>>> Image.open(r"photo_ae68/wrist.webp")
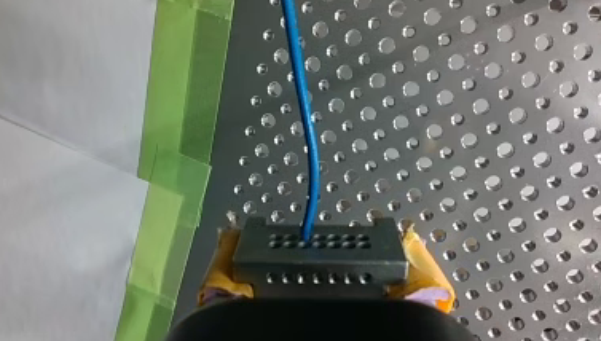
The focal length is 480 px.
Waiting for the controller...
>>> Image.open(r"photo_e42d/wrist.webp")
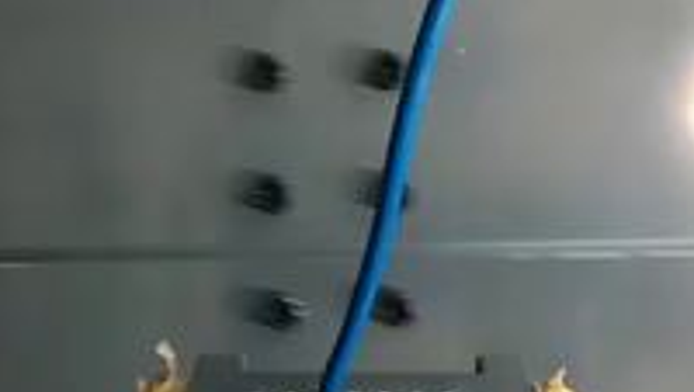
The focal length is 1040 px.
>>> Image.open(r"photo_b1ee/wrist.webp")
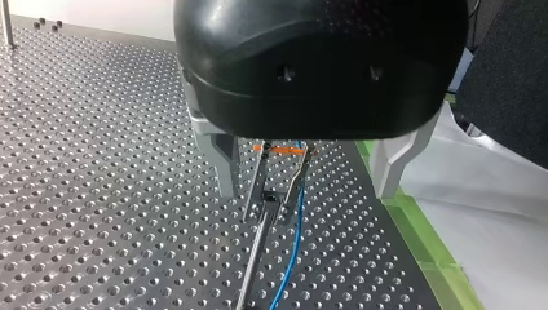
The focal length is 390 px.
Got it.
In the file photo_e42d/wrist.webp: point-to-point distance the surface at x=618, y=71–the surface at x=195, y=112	0.11 m
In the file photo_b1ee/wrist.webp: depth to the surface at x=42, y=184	0.39 m
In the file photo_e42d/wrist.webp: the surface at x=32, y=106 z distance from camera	0.26 m
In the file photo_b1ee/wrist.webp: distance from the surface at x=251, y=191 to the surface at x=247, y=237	0.16 m
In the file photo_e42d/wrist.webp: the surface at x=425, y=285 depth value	0.27 m
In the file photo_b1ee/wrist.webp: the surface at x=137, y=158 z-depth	0.46 m
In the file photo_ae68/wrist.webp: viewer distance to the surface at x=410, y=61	0.27 m
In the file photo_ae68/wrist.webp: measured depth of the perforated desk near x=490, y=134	0.27 m
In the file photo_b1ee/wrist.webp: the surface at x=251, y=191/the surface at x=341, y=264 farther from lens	the surface at x=341, y=264
